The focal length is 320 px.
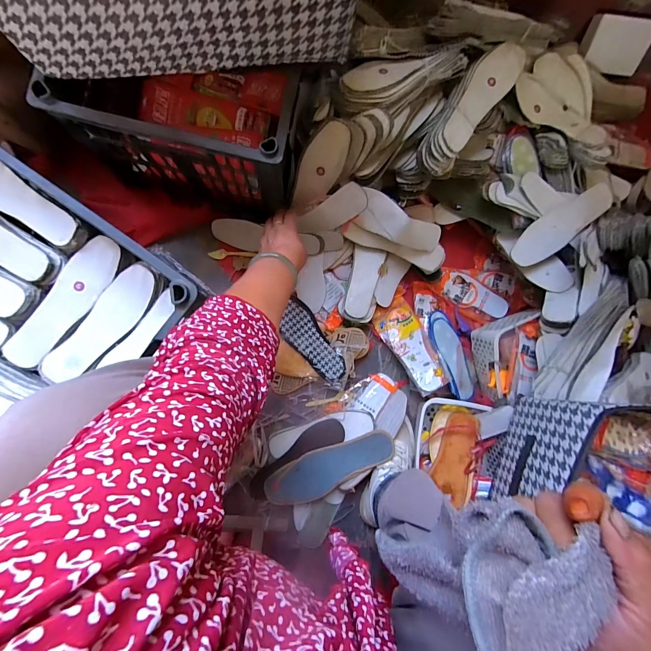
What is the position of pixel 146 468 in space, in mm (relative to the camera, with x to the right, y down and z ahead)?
(-88, 71, 159)

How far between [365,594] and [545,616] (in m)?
0.15

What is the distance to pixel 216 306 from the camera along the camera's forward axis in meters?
0.32

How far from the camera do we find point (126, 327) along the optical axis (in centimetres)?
51.3

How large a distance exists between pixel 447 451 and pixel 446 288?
0.36 metres

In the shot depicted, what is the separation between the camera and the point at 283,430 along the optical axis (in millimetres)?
686

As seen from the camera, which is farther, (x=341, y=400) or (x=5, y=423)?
(x=341, y=400)

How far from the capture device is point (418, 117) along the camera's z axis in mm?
585

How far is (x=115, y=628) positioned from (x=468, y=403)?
2.159ft

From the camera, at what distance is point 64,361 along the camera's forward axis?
1.653 ft

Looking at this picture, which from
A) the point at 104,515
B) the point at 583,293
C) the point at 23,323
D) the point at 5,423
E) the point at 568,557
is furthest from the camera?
the point at 583,293

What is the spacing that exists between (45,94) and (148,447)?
51.5 centimetres

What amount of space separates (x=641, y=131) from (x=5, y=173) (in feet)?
5.09

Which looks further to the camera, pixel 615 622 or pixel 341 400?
pixel 341 400

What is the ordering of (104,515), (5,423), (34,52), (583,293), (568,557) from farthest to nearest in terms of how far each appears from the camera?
(583,293) → (34,52) → (5,423) → (568,557) → (104,515)

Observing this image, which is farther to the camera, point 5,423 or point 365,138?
point 365,138

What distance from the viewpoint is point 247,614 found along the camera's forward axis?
0.18 m

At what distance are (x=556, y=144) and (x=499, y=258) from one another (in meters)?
0.25

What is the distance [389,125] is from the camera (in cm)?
53.1

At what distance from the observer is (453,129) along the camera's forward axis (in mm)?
554

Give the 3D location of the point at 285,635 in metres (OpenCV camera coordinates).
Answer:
(-0.023, 0.180, 0.187)

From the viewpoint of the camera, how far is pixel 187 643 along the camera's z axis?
128 millimetres

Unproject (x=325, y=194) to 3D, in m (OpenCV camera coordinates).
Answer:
(0.000, -0.242, 0.596)
